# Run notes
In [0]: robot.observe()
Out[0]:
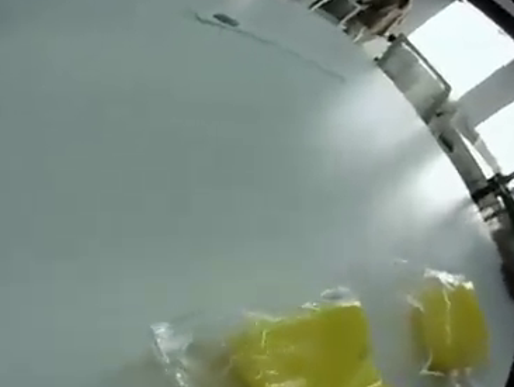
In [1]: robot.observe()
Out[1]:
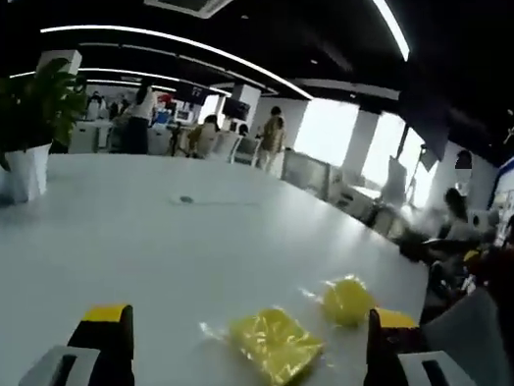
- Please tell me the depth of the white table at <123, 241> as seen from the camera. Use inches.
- 11.3 in
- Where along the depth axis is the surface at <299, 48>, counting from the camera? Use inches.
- 111.3 in
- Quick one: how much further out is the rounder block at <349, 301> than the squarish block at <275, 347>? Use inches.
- 3.8 in
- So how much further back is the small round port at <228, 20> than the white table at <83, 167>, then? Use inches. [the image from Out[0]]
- 8.1 in
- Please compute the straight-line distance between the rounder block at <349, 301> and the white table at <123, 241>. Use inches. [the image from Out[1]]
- 14.8 in
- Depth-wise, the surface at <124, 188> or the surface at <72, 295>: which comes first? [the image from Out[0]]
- The surface at <72, 295>
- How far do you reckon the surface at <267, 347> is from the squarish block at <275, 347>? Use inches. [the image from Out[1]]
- 0.3 in
